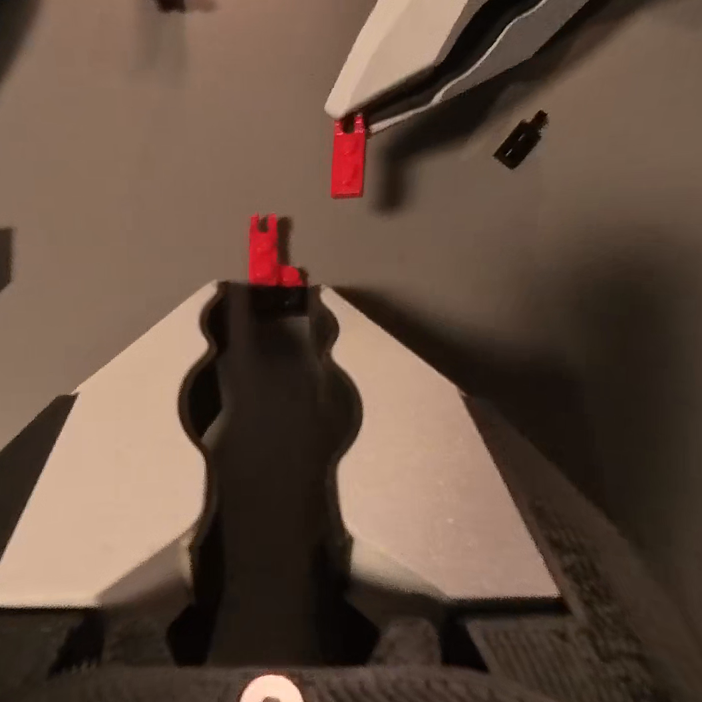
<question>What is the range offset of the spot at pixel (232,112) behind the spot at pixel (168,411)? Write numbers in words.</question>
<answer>eight centimetres</answer>
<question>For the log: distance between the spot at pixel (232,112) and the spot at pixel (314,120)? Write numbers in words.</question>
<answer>three centimetres</answer>
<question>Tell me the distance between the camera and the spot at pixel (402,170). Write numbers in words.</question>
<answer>eighteen centimetres</answer>
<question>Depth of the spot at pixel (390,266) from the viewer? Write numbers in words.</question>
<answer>seventeen centimetres</answer>
